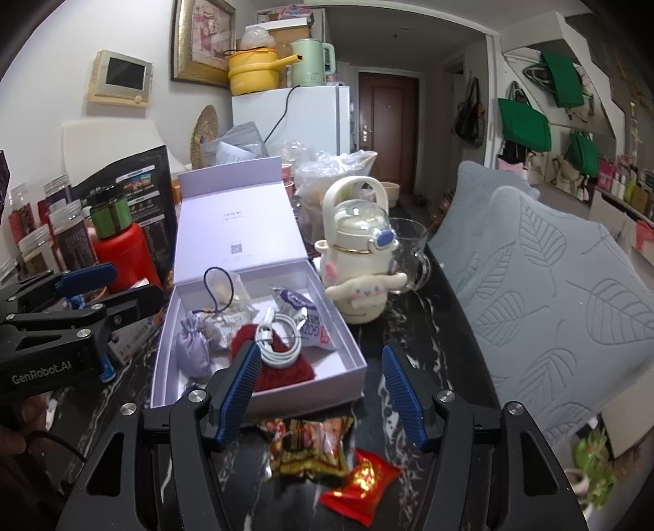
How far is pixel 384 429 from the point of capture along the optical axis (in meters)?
0.22

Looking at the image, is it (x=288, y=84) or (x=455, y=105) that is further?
(x=455, y=105)

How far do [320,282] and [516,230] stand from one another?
14.76 inches

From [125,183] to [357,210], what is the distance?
0.43m

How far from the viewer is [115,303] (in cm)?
9.9

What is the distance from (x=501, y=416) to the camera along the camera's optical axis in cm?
6.1

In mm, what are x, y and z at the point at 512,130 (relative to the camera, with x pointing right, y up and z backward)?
(1238, 966, -1067)

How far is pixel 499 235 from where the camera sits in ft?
1.29

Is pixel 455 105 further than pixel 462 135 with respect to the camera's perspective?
Yes

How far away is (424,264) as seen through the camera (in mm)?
349

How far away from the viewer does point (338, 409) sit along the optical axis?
9.72 inches

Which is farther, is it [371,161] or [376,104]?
[376,104]

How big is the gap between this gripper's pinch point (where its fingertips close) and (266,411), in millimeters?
144

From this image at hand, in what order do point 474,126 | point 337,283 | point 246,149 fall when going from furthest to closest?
point 474,126, point 246,149, point 337,283

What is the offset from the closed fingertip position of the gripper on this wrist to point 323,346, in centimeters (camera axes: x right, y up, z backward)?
(0.0, -4.8, -17.5)

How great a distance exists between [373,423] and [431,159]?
3576 millimetres

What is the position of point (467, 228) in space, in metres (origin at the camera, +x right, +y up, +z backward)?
(0.483, 0.167, -0.724)

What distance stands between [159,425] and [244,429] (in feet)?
0.65

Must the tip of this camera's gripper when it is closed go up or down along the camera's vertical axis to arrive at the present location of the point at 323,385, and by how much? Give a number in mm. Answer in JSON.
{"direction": "down", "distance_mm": 65}

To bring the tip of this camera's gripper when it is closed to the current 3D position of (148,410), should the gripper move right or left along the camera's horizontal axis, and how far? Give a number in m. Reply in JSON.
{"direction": "left", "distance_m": 0.064}

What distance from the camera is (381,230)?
27.7 centimetres

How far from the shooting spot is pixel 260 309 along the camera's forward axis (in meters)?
0.38

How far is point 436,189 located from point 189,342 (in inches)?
132.28

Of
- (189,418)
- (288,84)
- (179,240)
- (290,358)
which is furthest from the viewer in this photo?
(288,84)

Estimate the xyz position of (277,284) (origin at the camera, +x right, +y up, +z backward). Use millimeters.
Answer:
(-72, -10, -407)

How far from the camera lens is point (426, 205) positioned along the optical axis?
3.27m

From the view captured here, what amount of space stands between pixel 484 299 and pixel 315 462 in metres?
0.41
